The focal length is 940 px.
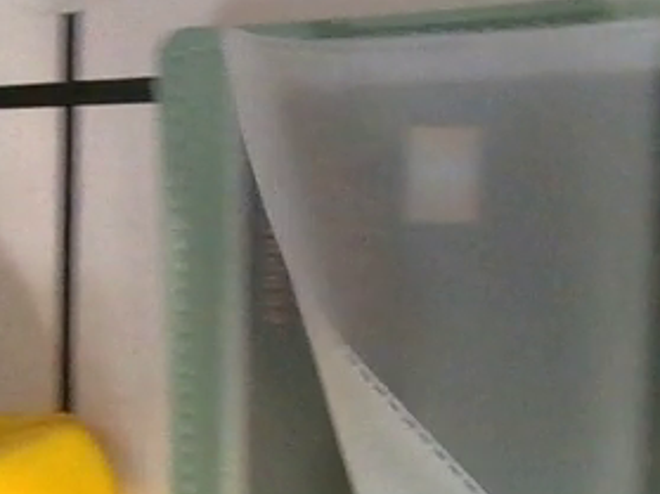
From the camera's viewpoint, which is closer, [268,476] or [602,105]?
[602,105]

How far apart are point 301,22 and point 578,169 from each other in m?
0.046

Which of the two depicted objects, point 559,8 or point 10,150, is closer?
point 559,8

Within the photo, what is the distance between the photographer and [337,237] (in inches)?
4.55

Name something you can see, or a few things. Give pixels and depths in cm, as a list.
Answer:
- lifted sleeve (405, 459): 11.2 cm
- grey card (464, 296): 10.8 cm

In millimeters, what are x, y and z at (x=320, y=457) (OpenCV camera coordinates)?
(-1, 27, 118)

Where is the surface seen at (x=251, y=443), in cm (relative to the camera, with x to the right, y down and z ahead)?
(-1.0, 2.6, 12.3)

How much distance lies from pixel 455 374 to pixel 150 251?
0.056 m

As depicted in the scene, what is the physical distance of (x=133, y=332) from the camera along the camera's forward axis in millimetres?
145

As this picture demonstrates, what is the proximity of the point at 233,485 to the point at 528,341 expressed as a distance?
0.151 ft

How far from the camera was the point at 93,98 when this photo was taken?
0.484ft

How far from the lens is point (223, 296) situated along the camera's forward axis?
12.4cm

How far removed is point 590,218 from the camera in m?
0.102

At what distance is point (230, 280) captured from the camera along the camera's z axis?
0.405 feet

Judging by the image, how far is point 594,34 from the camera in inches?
4.15

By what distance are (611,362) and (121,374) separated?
0.078 metres

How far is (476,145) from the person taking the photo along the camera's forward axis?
0.353 ft
